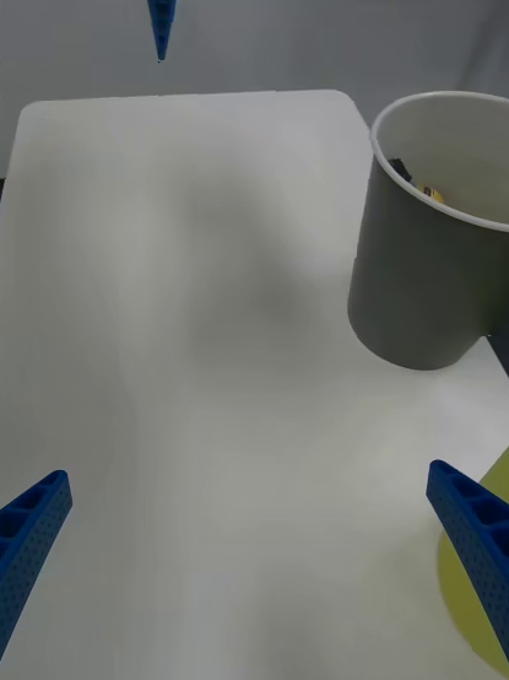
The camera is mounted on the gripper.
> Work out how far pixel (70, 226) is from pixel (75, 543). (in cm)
42.4 centimeters
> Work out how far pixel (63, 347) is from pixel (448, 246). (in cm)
40.9 centimeters
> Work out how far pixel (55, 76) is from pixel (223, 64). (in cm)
58.2 centimeters
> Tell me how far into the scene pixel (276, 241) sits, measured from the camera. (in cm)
I'd estimate 67.5 centimeters.
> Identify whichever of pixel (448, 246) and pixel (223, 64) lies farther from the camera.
pixel (223, 64)
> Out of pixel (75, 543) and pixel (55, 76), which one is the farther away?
That would be pixel (55, 76).
